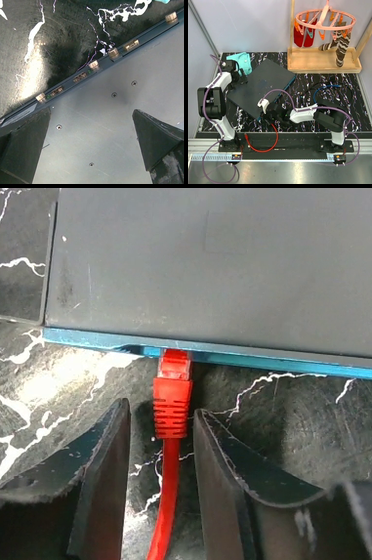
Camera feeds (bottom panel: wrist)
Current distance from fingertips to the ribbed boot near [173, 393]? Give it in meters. The gap is 0.016m.
